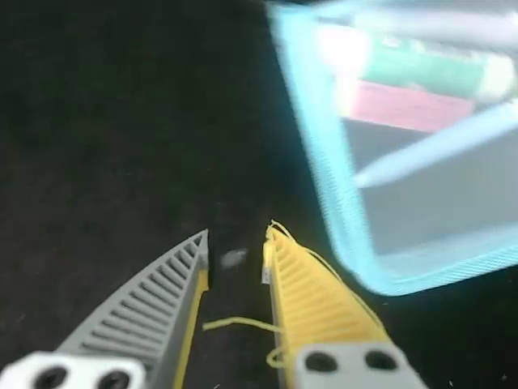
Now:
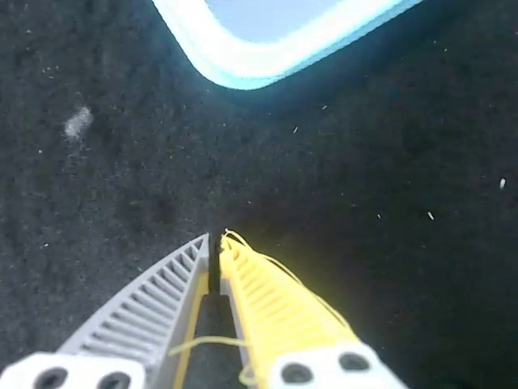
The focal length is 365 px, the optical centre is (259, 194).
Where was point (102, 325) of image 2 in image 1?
on the gripper
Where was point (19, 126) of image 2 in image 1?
hidden
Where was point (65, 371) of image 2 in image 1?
on the gripper
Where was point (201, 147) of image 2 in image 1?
hidden
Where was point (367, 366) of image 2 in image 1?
on the gripper
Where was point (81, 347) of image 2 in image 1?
on the gripper
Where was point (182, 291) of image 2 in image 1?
on the gripper
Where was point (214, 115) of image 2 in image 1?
hidden
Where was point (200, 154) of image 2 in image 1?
hidden
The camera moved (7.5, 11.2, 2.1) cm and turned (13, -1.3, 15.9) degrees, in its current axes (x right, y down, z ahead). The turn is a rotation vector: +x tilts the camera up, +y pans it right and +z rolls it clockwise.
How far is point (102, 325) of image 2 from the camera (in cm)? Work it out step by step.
In image 1: it moves with the camera, so can't triangulate
Estimated depth ≈ 8.5 cm
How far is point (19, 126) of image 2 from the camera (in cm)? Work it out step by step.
In image 1: hidden, so can't triangulate
Estimated depth ≈ 14.1 cm
